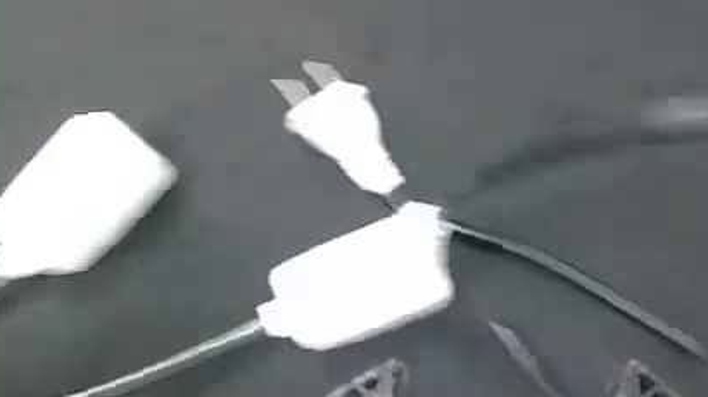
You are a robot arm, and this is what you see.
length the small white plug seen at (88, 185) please 0.065 m
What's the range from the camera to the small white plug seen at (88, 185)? 0.258 m
